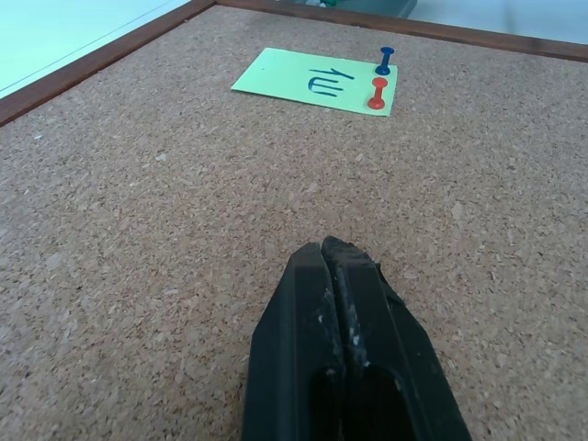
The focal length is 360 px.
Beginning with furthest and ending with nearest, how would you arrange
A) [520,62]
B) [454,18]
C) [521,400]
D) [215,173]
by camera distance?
[454,18], [520,62], [215,173], [521,400]

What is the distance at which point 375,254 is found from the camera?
0.11 meters

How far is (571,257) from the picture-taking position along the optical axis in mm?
107

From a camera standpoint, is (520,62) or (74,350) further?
(520,62)

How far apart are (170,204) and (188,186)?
0.40 inches

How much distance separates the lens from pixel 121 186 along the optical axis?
0.13 metres

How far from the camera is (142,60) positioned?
7.80 inches

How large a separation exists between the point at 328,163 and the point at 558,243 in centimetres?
8.0

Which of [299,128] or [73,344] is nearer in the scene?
[73,344]

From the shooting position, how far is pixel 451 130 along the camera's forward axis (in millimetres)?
151

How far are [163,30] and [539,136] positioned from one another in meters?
0.22

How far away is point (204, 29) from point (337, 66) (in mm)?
96

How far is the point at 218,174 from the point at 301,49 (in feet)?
0.37

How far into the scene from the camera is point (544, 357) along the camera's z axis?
8.8 cm

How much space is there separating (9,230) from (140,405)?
0.08 meters

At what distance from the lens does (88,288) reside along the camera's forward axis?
102mm

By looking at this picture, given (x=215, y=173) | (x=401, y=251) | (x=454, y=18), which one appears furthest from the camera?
(x=454, y=18)

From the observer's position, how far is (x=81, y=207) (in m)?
0.12

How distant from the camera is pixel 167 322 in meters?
0.10

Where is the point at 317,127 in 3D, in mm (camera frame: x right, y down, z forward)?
(10, -40, 153)

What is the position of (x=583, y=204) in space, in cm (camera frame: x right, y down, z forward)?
(10.0, -0.6, 12.2)

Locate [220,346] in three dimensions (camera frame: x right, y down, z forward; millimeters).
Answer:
(-18, 31, 90)

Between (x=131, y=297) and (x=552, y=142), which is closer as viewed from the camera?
(x=131, y=297)
